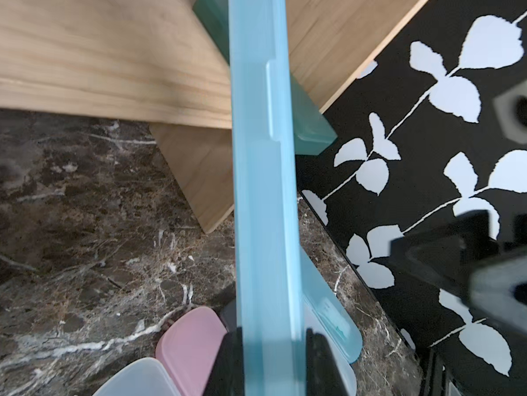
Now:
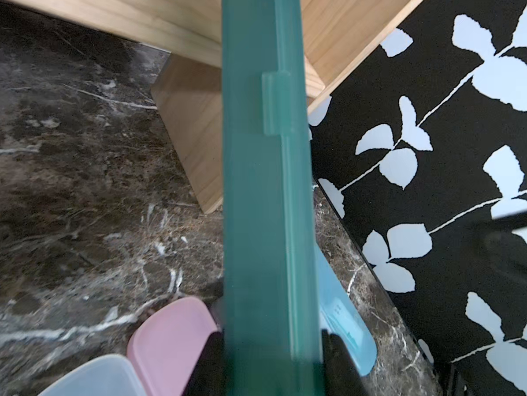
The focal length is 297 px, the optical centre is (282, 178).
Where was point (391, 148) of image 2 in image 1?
[365, 159]
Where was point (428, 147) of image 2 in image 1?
[396, 156]
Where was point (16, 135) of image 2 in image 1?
[44, 182]
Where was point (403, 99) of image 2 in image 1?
[372, 115]
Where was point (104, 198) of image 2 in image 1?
[122, 229]
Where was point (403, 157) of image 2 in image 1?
[376, 167]
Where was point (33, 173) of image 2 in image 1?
[63, 213]
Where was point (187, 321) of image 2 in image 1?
[203, 326]
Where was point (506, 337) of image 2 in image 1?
[474, 319]
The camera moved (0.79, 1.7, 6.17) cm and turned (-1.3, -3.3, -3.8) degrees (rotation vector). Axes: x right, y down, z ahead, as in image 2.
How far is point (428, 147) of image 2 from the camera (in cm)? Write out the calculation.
Match in image 1: (396, 156)
Lens distortion: small
Corrected for the turn = (396, 156) rotated by (1.3, 3.3, 3.8) degrees = (418, 157)
Shift in x = 418 - 428 = -10 px
Pixels from centre = 418 - 282 = 136 px
Depth = (focal length × move right - pixels from centre × move ahead) / shift = (297 × 0.79 - 136 × 6.17) / (-10) = (234.63 - 839.12) / (-10) = -604.49 / (-10) = 60.4 cm
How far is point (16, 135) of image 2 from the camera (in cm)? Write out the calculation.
Match in image 1: (44, 182)
Lens distortion: small
Corrected for the turn = (44, 182) rotated by (1.3, 3.3, 3.8) degrees = (71, 161)
Shift in x = 71 - 16 = 55 px
Pixels from centre = 71 - 282 = -211 px
Depth = (focal length × move right - pixels from centre × move ahead) / shift = (297 × 0.79 - (-211) × 6.17) / 55 = (234.63 - (-1301.87)) / 55 = 1536.5 / 55 = 27.9 cm
